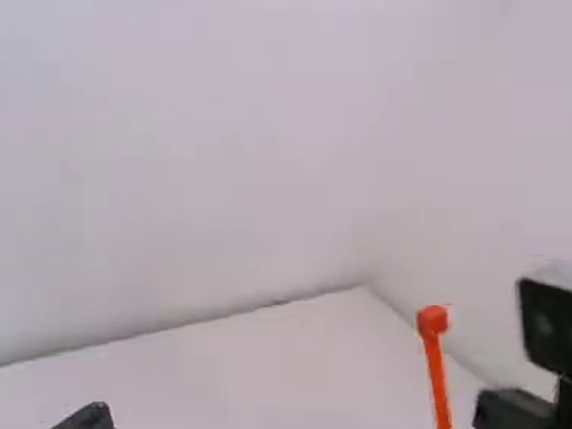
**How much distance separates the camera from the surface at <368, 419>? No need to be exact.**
approx. 754 millimeters

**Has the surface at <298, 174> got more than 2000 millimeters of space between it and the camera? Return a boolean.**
false

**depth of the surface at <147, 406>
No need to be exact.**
approx. 613 millimeters

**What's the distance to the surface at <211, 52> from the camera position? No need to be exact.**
approx. 575 millimeters

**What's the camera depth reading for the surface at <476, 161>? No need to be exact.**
approx. 982 millimeters

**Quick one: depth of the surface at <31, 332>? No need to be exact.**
approx. 611 millimeters

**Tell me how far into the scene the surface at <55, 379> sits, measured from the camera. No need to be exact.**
approx. 595 millimeters

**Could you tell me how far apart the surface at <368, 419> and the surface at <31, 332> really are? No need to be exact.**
approx. 410 millimeters

